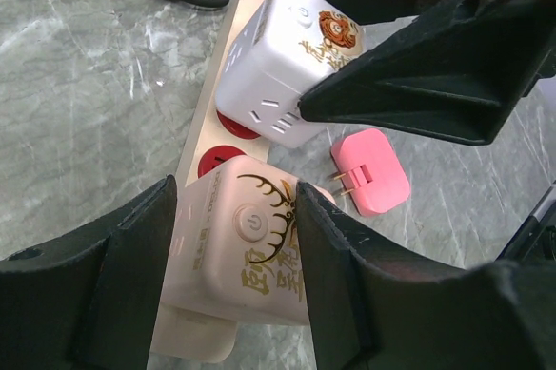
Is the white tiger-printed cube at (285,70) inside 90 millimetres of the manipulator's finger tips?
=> yes
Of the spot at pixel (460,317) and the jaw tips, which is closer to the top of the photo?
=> the jaw tips
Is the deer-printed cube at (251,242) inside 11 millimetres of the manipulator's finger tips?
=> no
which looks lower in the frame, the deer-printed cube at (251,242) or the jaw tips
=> the deer-printed cube at (251,242)
